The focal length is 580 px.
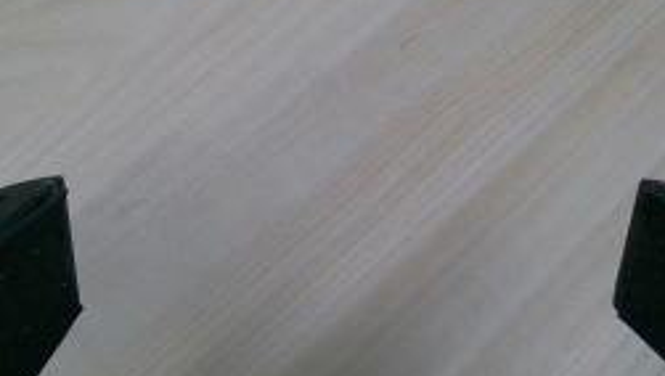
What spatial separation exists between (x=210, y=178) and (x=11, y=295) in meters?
0.08

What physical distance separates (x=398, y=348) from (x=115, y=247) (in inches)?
2.93

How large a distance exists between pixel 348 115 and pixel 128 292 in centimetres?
7.5

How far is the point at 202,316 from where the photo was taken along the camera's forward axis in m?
0.14

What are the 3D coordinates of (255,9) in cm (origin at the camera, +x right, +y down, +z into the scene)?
(-2.3, -5.3, 17.1)

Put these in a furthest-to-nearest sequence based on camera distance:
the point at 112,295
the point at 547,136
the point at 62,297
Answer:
the point at 547,136
the point at 112,295
the point at 62,297

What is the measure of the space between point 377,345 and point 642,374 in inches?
2.58

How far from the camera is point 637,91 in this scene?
6.80 inches

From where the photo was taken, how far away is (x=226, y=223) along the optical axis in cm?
14.7

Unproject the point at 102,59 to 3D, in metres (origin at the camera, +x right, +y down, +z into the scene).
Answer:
(-0.065, -0.036, 0.160)

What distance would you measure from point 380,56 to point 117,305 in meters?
0.10

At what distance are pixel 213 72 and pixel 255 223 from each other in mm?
46

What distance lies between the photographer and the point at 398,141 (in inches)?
6.29

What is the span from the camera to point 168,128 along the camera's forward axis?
155 millimetres

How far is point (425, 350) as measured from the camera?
0.14m

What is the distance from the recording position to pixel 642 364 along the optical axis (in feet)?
0.47

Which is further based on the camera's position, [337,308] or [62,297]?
[337,308]

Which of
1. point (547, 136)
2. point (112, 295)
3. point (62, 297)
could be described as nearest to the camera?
point (62, 297)

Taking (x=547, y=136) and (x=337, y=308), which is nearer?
(x=337, y=308)

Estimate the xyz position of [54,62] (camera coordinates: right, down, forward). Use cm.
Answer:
(-7.8, -3.5, 15.8)

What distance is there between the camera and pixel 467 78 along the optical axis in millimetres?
169

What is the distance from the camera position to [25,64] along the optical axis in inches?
6.19
